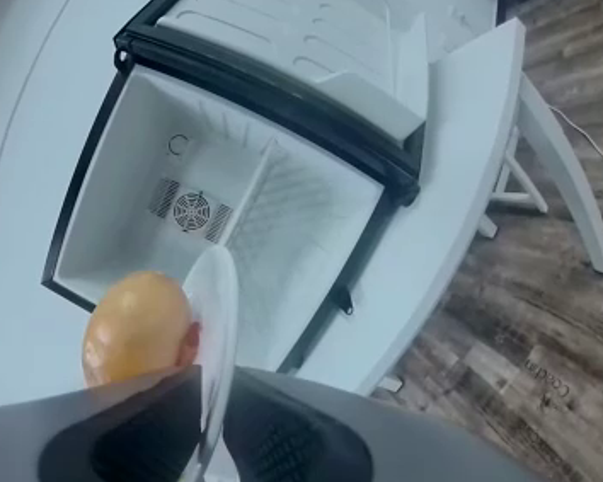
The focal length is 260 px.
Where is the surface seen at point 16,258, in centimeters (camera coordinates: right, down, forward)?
(-135.8, 9.4, 75.0)

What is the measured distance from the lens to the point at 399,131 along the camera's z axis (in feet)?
1.128

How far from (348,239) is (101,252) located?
0.463 metres

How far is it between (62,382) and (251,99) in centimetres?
169.7

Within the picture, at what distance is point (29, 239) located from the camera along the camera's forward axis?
76.3cm

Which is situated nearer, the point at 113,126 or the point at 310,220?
the point at 113,126

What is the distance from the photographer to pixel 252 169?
54.2cm

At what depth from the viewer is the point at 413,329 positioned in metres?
0.314

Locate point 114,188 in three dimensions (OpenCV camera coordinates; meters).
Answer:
(-0.323, -0.097, 0.368)

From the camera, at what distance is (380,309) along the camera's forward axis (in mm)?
360

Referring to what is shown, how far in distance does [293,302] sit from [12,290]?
1464 mm

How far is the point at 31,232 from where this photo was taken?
0.760m

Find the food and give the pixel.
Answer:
(138, 326)

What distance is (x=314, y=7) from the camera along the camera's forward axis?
1.202ft

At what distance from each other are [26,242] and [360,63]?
4.774ft

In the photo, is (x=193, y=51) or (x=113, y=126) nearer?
(x=193, y=51)

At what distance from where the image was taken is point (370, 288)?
398mm
